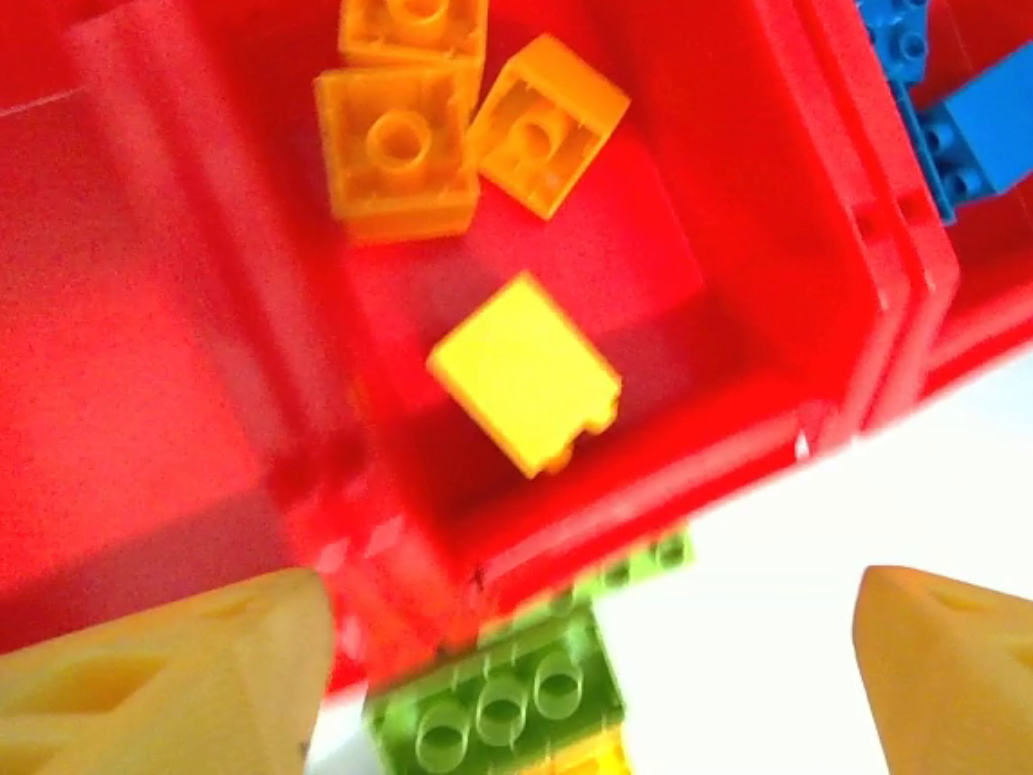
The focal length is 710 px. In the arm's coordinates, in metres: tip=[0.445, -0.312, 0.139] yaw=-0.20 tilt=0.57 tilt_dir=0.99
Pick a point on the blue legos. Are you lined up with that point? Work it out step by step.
Blue legos: pixel (1005, 125)
Going straight down, the gripper lands at: (512, 509)
Error right in the picture ≈ 0.145 m
Error up in the picture ≈ 0.105 m
Picture right, in the arm's axes = (cos(yaw), sin(yaw)) = (cos(-0.20), sin(-0.20)) = (0.980, -0.199)
Picture up, in the arm's axes = (-sin(yaw), cos(yaw)) = (0.199, 0.980)
Move = error right × picture right + error up × picture up = 0.145 × (0.980, -0.199) + 0.105 × (0.199, 0.980) = (0.163, 0.074) m
Goal = tip + move = (0.445, -0.312) + (0.163, 0.074) = (0.608, -0.238) m
Distance to move = √(0.163² + 0.074²) = 0.179 m
Lined up (within 0.02 m)? 0.179 ≥ 0.02, so no
